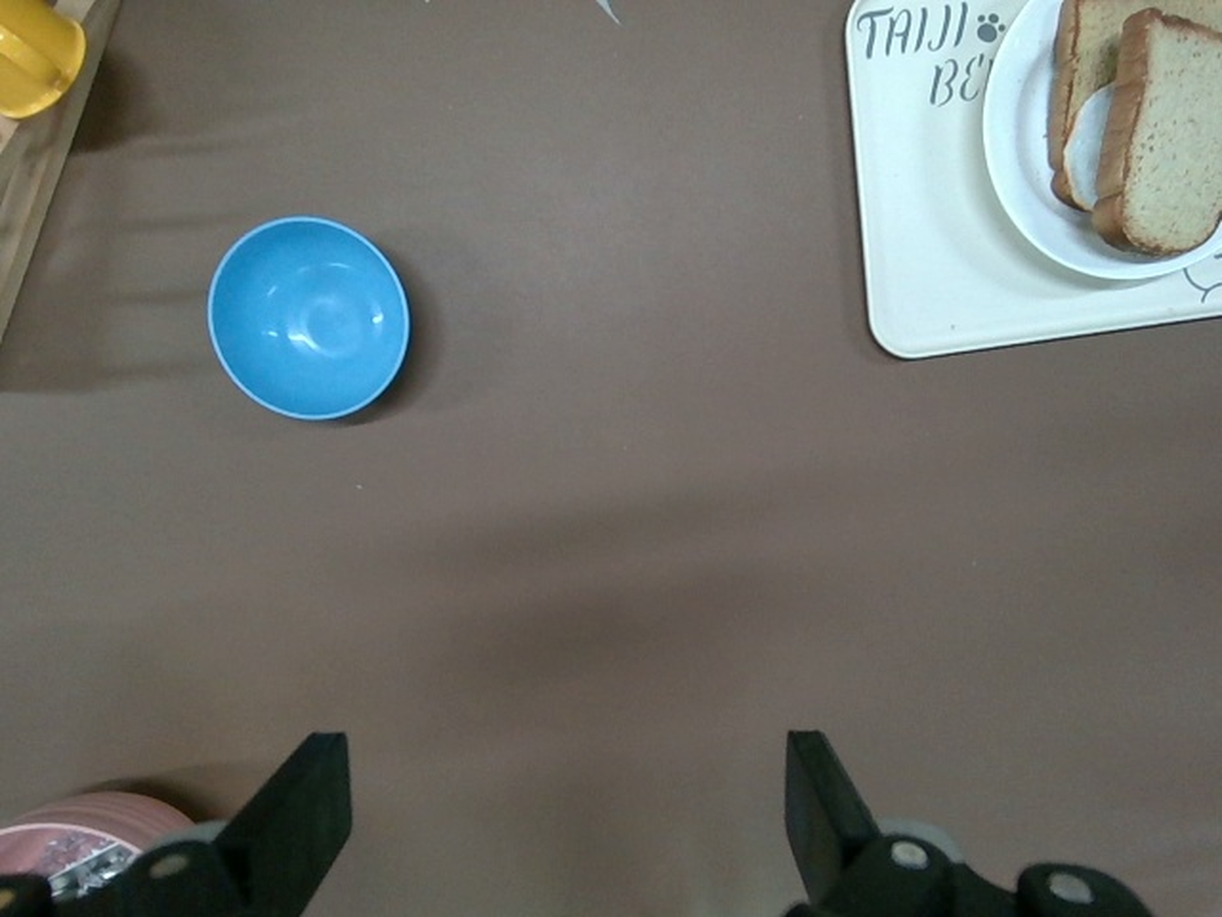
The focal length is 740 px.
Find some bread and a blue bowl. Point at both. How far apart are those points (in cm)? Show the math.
Bread: pixel (1159, 167), depth ≈ 48.4 cm
Blue bowl: pixel (308, 304), depth ≈ 53.2 cm
Difference across the image ≈ 58.7 cm
Depth difference = 53.2 − 48.4 = 4.8 cm
Distance = √(difference across the image² + depth difference²) = √(58.7² + 4.8²) = 58.9 cm
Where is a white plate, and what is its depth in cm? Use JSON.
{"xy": [1058, 230], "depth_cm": 55.1}
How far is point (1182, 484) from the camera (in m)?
0.580
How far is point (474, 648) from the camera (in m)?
0.589
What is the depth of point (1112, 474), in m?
0.578
